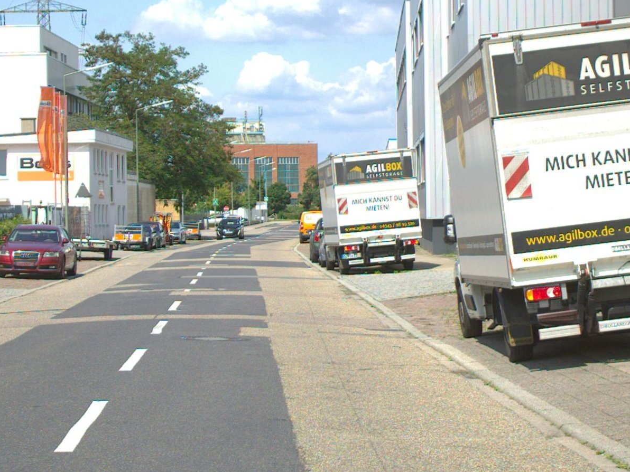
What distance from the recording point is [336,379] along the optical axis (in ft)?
56.1

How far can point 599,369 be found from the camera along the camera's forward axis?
57.6 feet

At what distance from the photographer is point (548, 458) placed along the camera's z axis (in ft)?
38.9

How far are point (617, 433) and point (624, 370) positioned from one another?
4.18 m

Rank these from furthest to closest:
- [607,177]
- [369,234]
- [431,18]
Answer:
1. [431,18]
2. [369,234]
3. [607,177]

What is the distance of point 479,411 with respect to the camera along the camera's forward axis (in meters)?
14.7

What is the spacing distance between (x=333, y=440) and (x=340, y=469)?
5.16 ft

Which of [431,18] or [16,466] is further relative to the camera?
[431,18]

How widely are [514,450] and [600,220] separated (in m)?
5.65

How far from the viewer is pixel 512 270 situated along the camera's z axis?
18038 millimetres

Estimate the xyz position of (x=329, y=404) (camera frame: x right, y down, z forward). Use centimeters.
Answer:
(11, 137, 1485)

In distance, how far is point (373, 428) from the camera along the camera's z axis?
43.5ft

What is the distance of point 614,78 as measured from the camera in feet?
56.9

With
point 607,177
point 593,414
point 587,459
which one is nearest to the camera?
point 587,459

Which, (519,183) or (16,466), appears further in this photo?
(519,183)

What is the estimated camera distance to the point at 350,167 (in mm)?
48649

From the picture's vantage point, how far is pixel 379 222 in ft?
160

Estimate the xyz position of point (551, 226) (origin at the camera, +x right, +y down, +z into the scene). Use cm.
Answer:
(225, -9, 1736)

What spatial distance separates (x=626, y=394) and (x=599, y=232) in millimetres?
2356

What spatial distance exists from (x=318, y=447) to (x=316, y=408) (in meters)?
2.63

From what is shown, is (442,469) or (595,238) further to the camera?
(595,238)

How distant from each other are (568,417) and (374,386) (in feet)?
9.50

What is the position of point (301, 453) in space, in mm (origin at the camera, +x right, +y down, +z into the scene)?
(-85, 1383, 11580)
